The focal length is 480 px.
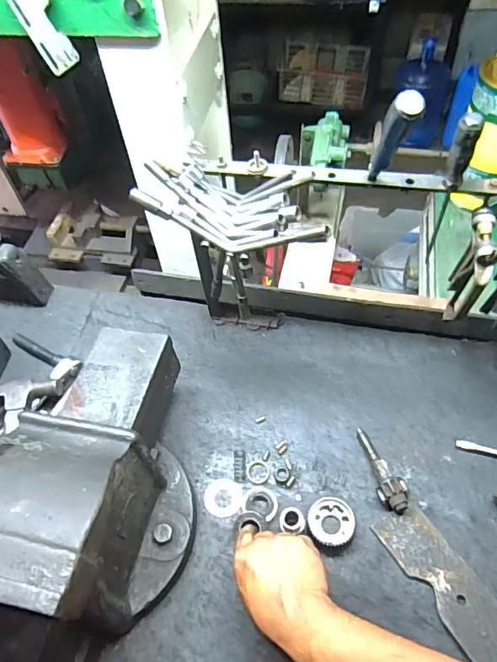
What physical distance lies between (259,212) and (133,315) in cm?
40.3

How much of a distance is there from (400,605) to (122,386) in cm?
43.6

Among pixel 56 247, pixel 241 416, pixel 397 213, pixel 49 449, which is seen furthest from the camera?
pixel 397 213

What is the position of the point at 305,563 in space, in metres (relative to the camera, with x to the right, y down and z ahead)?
(0.062, 0.255, 0.521)

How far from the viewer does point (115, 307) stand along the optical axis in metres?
0.89

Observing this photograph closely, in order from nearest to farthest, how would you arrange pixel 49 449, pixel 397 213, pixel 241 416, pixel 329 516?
pixel 49 449 < pixel 329 516 < pixel 241 416 < pixel 397 213

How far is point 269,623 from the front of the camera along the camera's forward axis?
485mm

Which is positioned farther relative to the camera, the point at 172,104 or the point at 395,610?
the point at 172,104

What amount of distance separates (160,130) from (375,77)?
2065 mm

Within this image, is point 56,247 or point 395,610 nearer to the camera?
point 395,610

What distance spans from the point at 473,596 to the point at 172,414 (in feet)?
1.53

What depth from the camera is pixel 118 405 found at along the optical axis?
59.4 centimetres

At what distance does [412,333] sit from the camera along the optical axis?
0.81m

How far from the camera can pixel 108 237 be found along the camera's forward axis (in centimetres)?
115.1

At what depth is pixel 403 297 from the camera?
3.011 ft

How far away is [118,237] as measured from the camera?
1.18m

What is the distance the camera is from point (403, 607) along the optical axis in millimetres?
578

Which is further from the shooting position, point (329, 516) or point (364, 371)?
point (364, 371)

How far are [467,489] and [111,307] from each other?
25.95 inches

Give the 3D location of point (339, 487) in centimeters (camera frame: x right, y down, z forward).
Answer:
(12.6, 21.8, 66.4)

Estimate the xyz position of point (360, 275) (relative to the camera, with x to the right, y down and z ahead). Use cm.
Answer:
(43.3, -21.4, 184.8)

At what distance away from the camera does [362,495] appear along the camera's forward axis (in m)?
0.66

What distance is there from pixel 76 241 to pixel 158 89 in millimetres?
539
